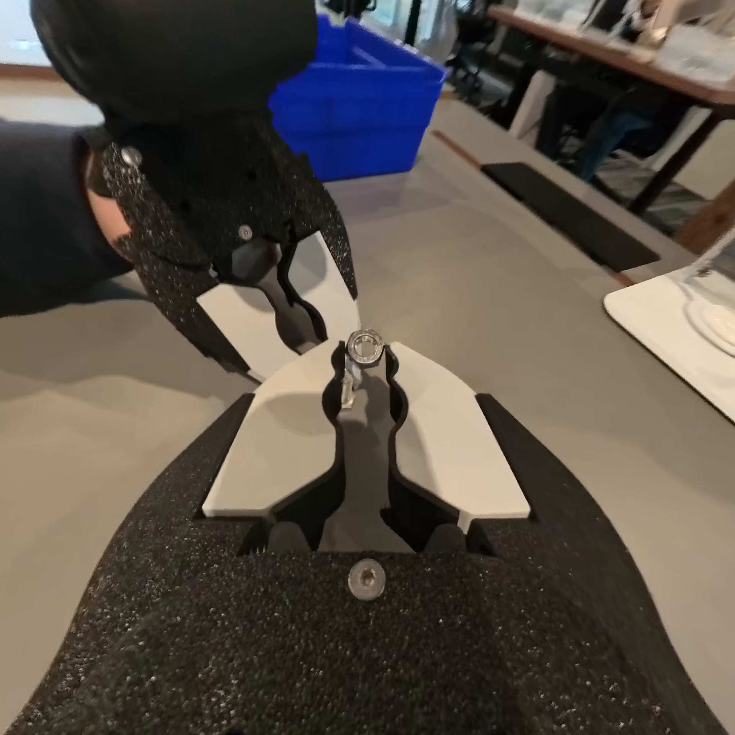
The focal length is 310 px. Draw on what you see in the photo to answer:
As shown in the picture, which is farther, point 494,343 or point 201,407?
point 494,343

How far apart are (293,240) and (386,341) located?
10.5 centimetres

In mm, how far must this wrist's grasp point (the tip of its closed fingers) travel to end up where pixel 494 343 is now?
150

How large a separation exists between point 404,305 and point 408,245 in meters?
0.088

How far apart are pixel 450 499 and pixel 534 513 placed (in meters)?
0.016

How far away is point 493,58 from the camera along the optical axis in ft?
12.843

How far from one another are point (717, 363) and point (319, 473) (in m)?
0.384

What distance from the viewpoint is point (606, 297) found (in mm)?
308

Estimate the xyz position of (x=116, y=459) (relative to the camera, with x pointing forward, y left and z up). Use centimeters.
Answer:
(15.9, 12.9, -4.7)

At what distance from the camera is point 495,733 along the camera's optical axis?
3.6 cm

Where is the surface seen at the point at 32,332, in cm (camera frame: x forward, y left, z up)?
(19.2, 20.8, 2.2)

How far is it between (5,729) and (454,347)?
27.4cm

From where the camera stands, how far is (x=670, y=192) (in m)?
2.628

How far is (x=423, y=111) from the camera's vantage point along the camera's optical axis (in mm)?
347

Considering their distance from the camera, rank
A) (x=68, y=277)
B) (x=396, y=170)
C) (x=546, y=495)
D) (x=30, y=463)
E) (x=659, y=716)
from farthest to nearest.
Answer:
1. (x=396, y=170)
2. (x=68, y=277)
3. (x=30, y=463)
4. (x=546, y=495)
5. (x=659, y=716)

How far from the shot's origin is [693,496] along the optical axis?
0.200 m

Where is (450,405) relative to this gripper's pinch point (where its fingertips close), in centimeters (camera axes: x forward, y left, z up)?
(-5.4, -2.4, -2.1)

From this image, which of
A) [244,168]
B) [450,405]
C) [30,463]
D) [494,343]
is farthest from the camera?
[494,343]

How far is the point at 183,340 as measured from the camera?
20.6 cm

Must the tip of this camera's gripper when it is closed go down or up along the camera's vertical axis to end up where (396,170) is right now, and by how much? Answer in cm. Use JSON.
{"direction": "up", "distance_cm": 24.3}

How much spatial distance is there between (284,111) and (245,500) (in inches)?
13.31

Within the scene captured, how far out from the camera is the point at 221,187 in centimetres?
12.5

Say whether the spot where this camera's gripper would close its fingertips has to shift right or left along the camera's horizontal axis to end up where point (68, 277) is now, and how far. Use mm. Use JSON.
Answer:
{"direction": "left", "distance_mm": 179}

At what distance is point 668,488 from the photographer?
20.0 centimetres

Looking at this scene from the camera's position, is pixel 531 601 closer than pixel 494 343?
Yes

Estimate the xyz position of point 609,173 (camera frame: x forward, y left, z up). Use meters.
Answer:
(2.656, -2.082, 1.667)

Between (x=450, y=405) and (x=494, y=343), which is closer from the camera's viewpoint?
(x=450, y=405)
